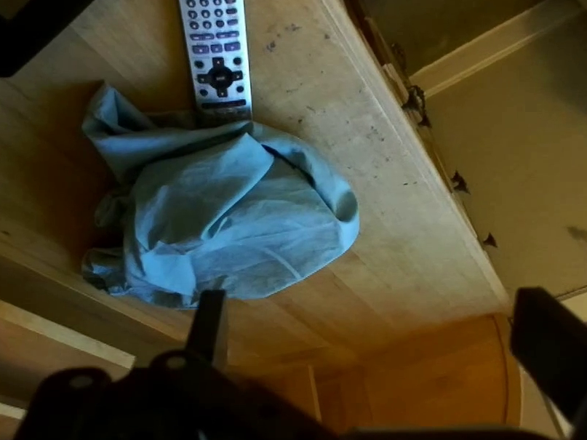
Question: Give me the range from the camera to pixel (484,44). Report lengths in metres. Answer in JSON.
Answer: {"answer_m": 1.39}

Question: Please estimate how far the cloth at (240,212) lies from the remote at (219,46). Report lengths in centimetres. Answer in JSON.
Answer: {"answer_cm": 14}

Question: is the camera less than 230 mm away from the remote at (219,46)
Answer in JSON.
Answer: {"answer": false}

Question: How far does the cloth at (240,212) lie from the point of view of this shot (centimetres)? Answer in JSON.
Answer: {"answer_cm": 48}

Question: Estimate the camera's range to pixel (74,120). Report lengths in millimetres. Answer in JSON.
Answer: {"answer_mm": 507}

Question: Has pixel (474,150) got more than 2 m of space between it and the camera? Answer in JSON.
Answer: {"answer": false}

